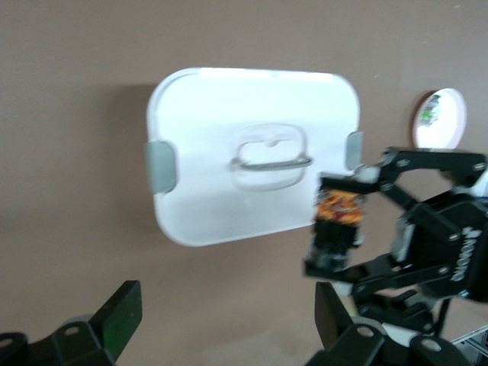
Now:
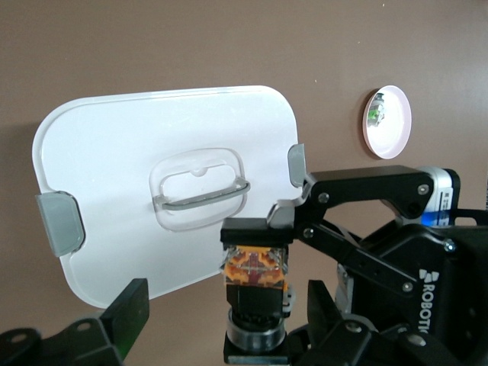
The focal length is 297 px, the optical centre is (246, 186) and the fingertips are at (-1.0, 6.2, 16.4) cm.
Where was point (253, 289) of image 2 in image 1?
[334, 225]
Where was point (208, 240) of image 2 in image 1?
[268, 202]
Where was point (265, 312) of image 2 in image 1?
[339, 243]
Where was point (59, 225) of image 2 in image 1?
[161, 168]
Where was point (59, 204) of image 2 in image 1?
[163, 152]
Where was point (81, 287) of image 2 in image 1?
[168, 221]
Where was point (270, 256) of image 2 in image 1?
[353, 201]
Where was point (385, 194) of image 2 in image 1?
[449, 166]
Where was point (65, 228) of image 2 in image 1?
[165, 171]
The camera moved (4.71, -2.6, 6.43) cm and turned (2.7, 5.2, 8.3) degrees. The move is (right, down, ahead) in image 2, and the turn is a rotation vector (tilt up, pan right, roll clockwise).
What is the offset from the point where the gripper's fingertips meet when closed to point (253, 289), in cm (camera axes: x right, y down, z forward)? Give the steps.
Match in image 1: (334, 225)
Lens distortion: small
Without the rotation = (334, 225) rotated by (-2.7, -5.2, -8.3) degrees = (311, 227)
Parallax in y = 227 - 289 = -62 px
Pixels from centre = 227 - 186 = 41 px
Depth = (focal length · move down - pixels from centre · move ahead) / parallax = (297 · (-2.6) - 41 · 6.43) / (-62) = (-772.2 - 263.63) / (-62) = -1035.83 / (-62) = 16.7 cm
Right of the camera = (x - centre x) · depth / focal length = (253 - 246) · 16.7 / 297 = 0.4 cm
Down from the camera = (y - centre y) · depth / focal length = (289 - 186) · 16.7 / 297 = 5.8 cm
Offset = (right, down, depth) - fingertips = (0.4, 5.8, 16.7) - (-1.0, 6.2, 16.4) = (1.4, -0.4, 0.3) cm
Would the fingertips close on that exact spot? yes
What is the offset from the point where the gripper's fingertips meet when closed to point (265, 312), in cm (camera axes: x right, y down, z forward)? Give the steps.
Match in image 1: (339, 243)
Lens distortion: small
Without the rotation = (339, 243) rotated by (-2.7, -5.2, -8.3) degrees = (319, 244)
Parallax in y = 244 - 312 = -68 px
Pixels from centre = 244 - 186 = 58 px
Depth = (focal length · move down - pixels from centre · move ahead) / parallax = (297 · (-2.6) - 58 · 6.43) / (-68) = (-772.2 - 372.94) / (-68) = -1145.14 / (-68) = 16.8 cm
Right of the camera = (x - centre x) · depth / focal length = (265 - 246) · 16.8 / 297 = 1.1 cm
Down from the camera = (y - centre y) · depth / focal length = (312 - 186) · 16.8 / 297 = 7.1 cm
Offset = (right, down, depth) - fingertips = (1.1, 7.1, 16.8) - (-1.0, 6.2, 16.4) = (2.1, 0.9, 0.4) cm
Would the fingertips close on that exact spot? maybe
